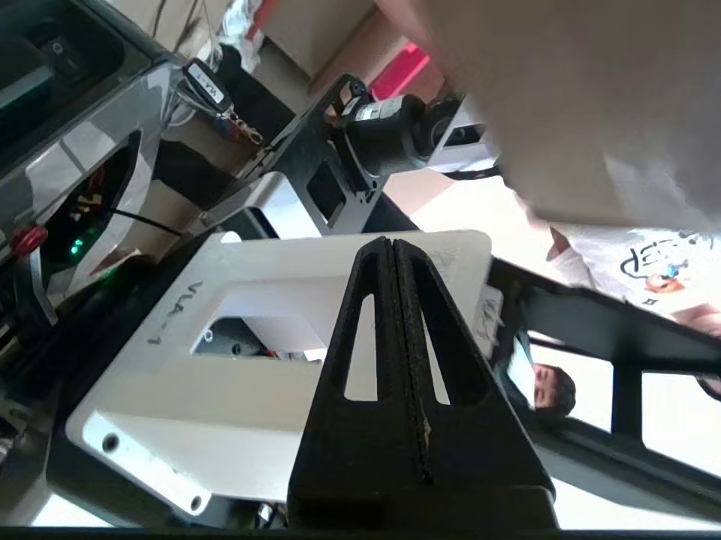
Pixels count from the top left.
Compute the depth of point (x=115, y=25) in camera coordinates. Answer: I'd estimate 304 millimetres.
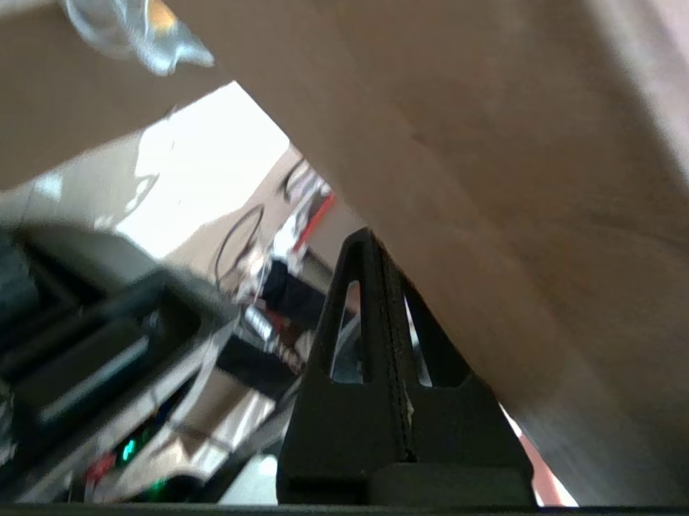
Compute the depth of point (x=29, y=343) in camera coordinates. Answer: I'd estimate 311 millimetres.
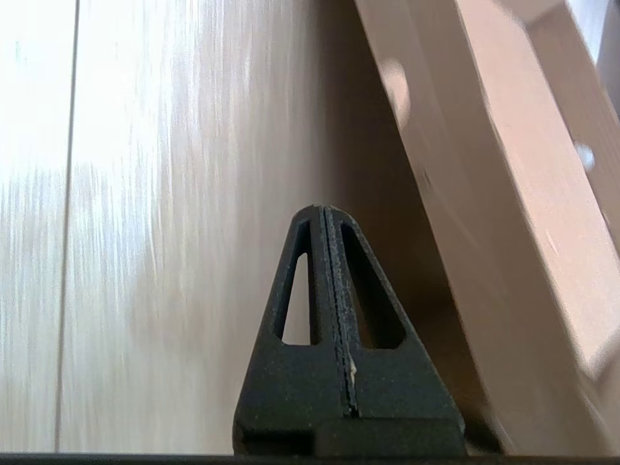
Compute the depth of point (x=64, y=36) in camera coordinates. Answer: I'd estimate 155 millimetres.
